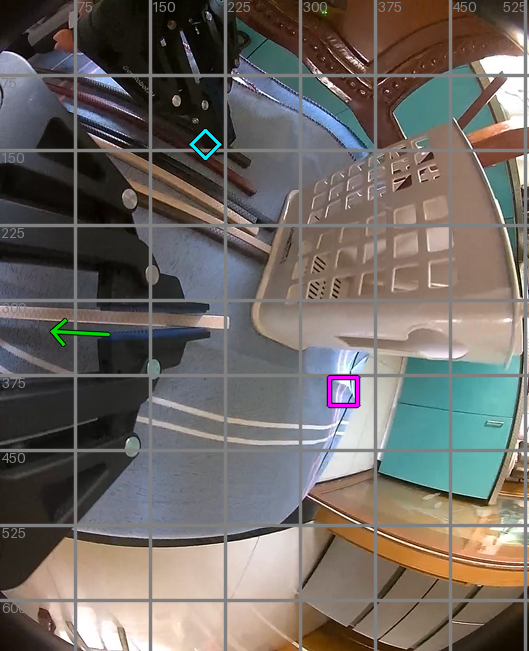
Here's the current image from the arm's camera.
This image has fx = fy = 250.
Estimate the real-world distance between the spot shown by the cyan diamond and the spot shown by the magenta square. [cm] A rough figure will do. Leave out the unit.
26

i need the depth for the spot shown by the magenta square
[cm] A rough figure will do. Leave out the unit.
25

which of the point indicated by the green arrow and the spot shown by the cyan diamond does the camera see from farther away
spot shown by the cyan diamond

